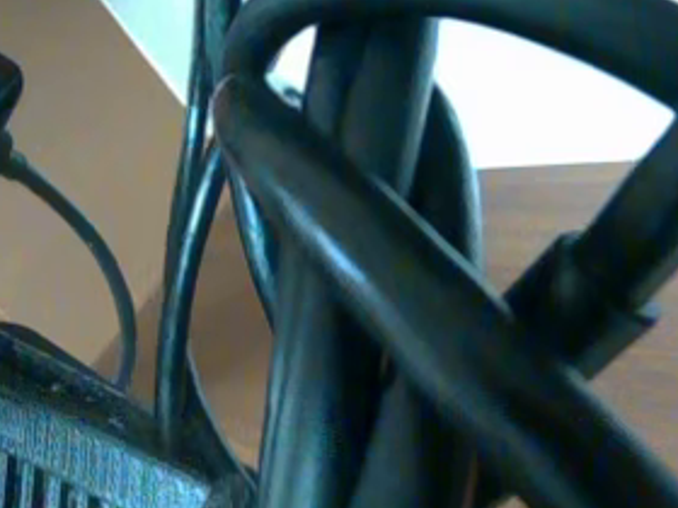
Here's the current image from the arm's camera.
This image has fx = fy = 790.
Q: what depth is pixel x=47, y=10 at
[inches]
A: I'd say 38.8 inches.
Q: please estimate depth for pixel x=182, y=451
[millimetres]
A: 138 millimetres or so.
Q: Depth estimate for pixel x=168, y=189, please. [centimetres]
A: I'd estimate 113.4 centimetres.
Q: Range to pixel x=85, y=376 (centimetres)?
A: About 16.2 centimetres from the camera.
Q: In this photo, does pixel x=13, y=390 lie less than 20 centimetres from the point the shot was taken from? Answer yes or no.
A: yes
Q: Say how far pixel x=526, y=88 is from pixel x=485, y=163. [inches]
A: I'd say 5.1 inches.
